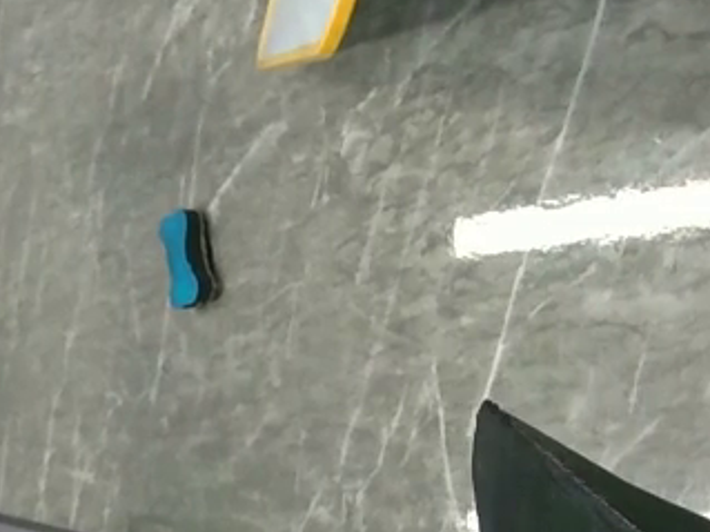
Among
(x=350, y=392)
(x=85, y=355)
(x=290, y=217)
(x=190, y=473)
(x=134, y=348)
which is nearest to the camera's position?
(x=350, y=392)

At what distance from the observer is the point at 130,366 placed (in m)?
0.70

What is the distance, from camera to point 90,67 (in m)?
0.76

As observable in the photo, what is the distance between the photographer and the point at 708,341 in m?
0.42

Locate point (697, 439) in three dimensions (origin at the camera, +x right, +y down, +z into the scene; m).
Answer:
(0.157, 0.081, 0.419)

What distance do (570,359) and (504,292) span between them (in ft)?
0.17

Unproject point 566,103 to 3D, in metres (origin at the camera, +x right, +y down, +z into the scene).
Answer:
(0.106, -0.082, 0.468)

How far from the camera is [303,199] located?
586 millimetres

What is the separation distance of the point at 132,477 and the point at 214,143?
283 millimetres

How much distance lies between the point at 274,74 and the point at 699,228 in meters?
0.30

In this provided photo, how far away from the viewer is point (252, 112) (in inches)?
24.39

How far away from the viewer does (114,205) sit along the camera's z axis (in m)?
0.73

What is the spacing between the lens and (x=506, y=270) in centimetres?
48.7

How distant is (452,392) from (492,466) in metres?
0.37

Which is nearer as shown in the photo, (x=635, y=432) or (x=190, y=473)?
(x=635, y=432)

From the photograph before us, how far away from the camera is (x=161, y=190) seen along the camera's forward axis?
686 mm

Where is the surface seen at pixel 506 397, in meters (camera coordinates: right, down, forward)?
(0.081, 0.072, 0.483)

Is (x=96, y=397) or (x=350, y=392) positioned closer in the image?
(x=350, y=392)

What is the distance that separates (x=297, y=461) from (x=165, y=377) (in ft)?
0.50

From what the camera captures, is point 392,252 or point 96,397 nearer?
point 392,252

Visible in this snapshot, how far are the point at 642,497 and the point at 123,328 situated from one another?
65.1 centimetres

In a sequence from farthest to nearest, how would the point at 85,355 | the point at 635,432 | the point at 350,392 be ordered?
the point at 85,355 > the point at 350,392 > the point at 635,432

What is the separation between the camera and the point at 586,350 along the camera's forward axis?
1.494ft
